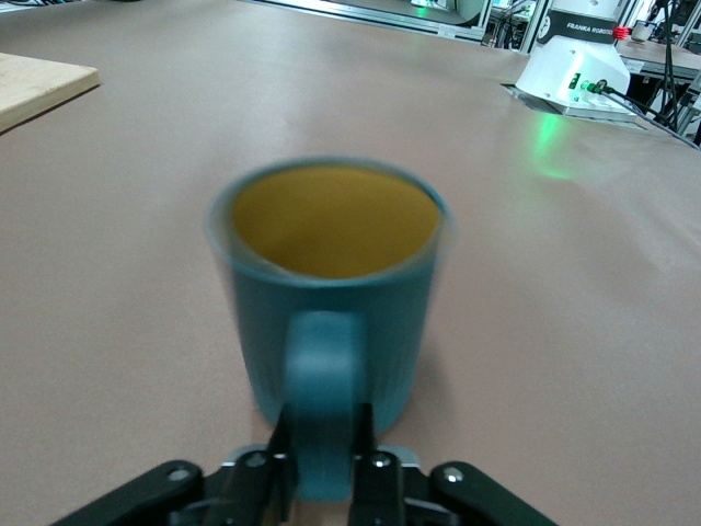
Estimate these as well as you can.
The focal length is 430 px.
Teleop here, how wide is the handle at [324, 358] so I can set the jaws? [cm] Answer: 2cm
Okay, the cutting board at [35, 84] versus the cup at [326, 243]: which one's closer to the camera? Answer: the cup
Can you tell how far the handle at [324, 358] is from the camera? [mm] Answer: 117mm
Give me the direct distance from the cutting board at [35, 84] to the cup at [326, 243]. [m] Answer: 0.43m
